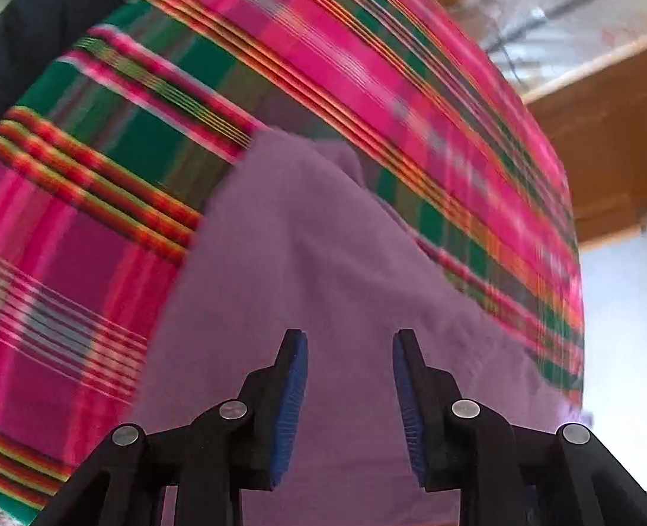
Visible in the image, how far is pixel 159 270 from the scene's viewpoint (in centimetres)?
19.7

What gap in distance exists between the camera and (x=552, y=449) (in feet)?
0.25

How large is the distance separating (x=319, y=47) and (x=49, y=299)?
31.9cm

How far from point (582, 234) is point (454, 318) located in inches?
52.68

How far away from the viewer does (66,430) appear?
0.467ft

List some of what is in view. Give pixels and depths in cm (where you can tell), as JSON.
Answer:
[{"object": "purple fleece garment", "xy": [308, 288], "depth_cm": 24.4}, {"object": "dark garment", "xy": [0, 63]}]

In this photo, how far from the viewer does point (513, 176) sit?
0.54 meters

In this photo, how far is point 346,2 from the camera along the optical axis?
0.37 m

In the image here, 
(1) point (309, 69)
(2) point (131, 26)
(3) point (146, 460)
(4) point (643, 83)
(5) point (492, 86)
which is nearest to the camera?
(3) point (146, 460)

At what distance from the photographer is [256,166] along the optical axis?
0.24m

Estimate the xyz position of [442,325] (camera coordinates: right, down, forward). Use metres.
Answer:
(0.105, 0.056, 0.310)

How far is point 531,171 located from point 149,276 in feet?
2.21

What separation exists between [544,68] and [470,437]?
2.42 meters

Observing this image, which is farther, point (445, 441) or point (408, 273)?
point (408, 273)

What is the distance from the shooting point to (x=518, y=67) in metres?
1.77

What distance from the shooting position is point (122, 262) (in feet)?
0.60

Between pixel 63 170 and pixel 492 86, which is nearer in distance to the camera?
pixel 63 170

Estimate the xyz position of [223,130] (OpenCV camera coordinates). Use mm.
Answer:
(-72, -93, 242)
